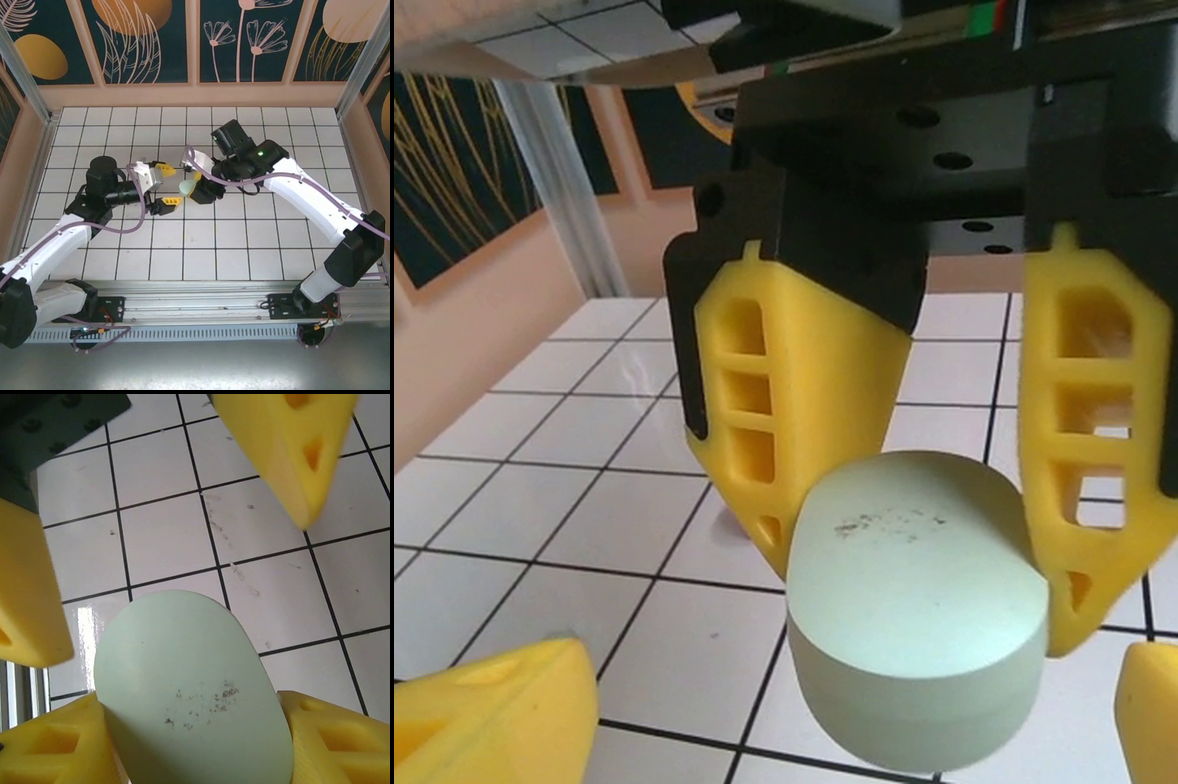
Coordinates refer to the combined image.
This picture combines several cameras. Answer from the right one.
What distance is the mint case at [918, 606] from the camera at?
97 mm
What is the real-world size of the mint case at [918, 606] at its longest?
53 mm
From this photo, how wide is the mint case at [918, 606]?
37 mm
